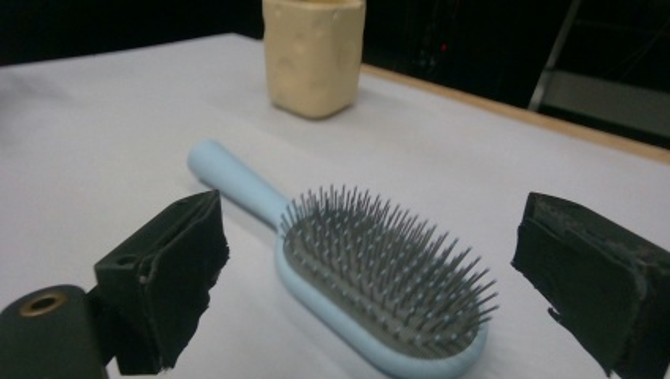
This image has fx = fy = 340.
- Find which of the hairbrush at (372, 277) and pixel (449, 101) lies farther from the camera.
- Pixel (449, 101) is further.
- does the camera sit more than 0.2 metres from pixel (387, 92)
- yep
